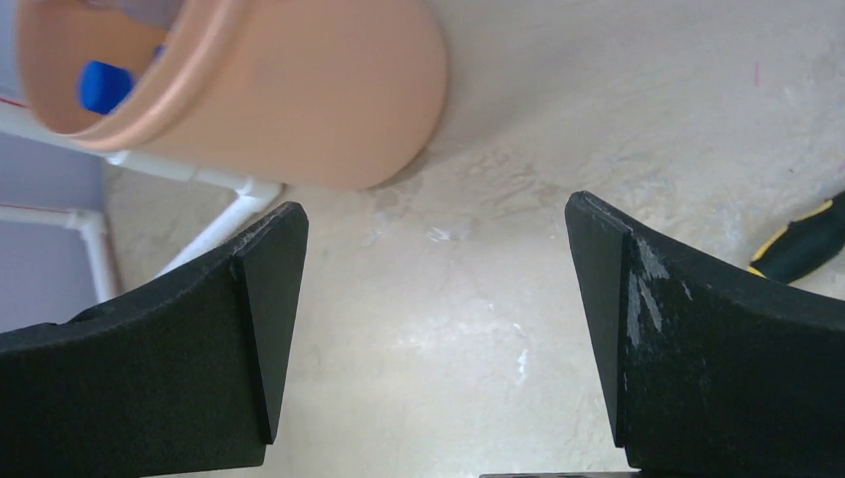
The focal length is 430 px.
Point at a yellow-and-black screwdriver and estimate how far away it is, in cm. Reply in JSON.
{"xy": [799, 241], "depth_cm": 27.5}
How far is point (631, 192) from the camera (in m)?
0.344
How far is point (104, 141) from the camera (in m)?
0.230
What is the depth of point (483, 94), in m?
0.426
